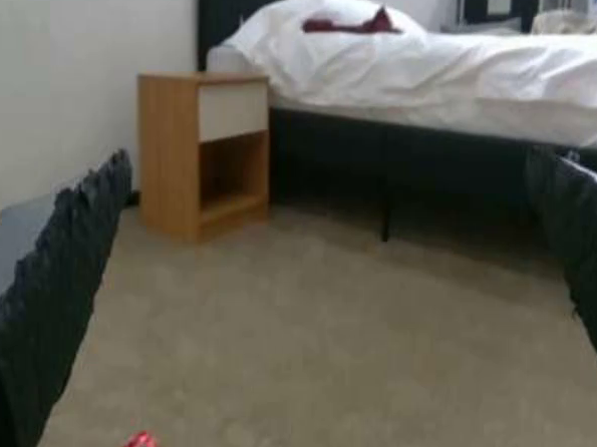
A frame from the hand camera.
How far from the camera would you say the surface at <527, 303> is? I need it in meters. A rough figure will do. Answer in a sentence. I'd say 1.4 m.
How far from the camera would you say the surface at <375, 111> is? I need it in meters. A rough figure will do. Answer in a sentence. I'd say 1.8 m.
How far from the camera would you say the surface at <414, 243> is? I need it in meters. A rough figure will do. Answer in a sentence. I'd say 1.8 m.
How far from the camera would you say the surface at <442, 107> is? I need it in meters. A rough figure will do. Answer in a sentence. I'd say 1.6 m.
How far from the camera would you say the surface at <141, 254> is? I need it in meters. A rough figure will do. Answer in a sentence. I'd say 1.7 m.
How far from the camera would you say the surface at <260, 298> is? I need it in meters. A rough figure will do. Answer in a sentence. I'd say 1.4 m.
If you measured straight from the surface at <144, 345> to the surface at <260, 298> with a ruler, what would you get? I need it in meters. A rough figure will do. Answer in a sentence. It comes to 0.4 m.
